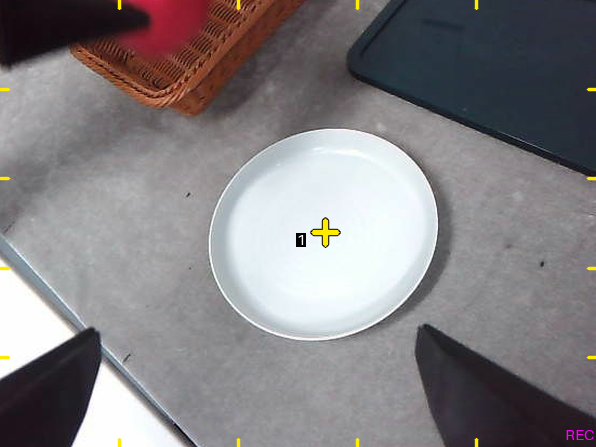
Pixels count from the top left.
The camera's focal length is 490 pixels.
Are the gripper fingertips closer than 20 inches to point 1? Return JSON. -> {"result": true}
